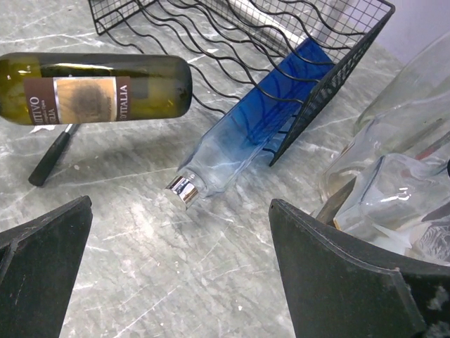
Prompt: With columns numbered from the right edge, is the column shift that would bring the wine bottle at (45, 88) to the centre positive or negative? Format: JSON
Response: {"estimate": "negative"}

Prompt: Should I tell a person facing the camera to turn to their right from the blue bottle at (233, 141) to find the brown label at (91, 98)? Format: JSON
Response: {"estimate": "yes"}

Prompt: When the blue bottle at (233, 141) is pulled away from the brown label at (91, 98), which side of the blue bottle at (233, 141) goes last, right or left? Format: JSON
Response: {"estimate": "left"}

